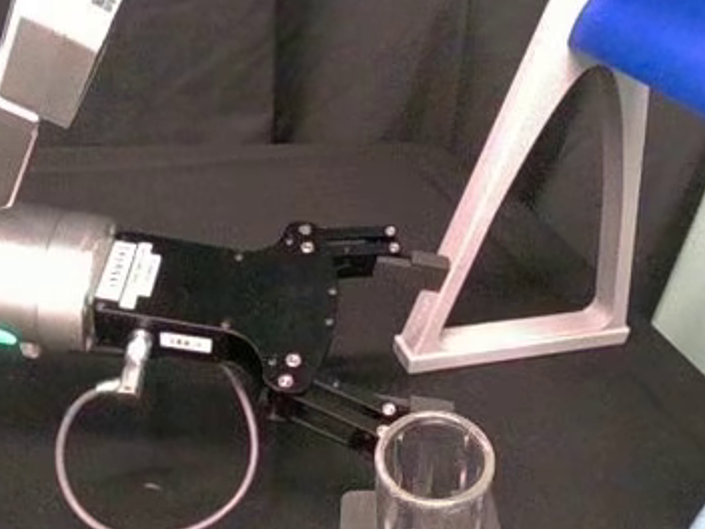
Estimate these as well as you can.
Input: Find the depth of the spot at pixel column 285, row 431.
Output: The camera is 43.1 cm from the spot at pixel column 285, row 431.
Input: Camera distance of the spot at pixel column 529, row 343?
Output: 51.4 cm, roughly.
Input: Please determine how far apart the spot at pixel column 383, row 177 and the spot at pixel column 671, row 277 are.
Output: 44.3 cm or so.
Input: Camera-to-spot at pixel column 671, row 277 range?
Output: 97.1 cm.
